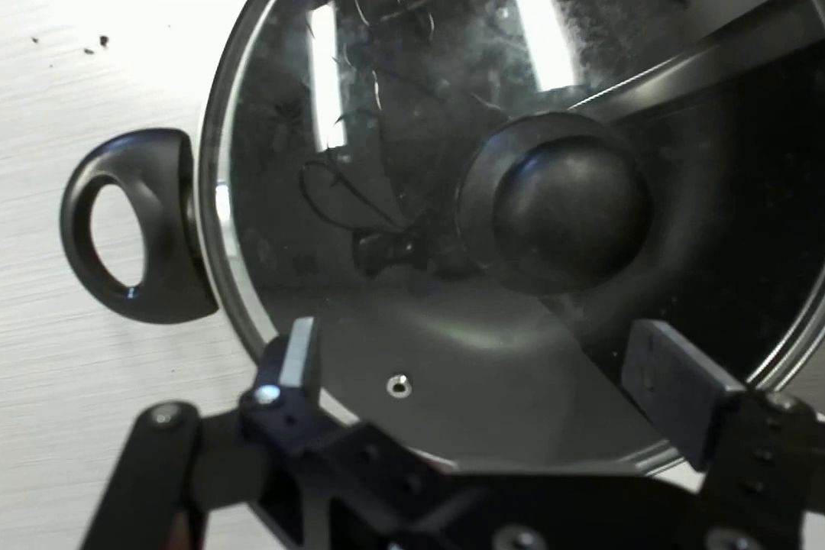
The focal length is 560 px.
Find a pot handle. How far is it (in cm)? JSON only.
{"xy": [140, 163], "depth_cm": 22.3}
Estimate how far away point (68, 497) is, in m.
0.399
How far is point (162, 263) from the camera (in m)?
0.229
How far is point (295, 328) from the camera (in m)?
0.146
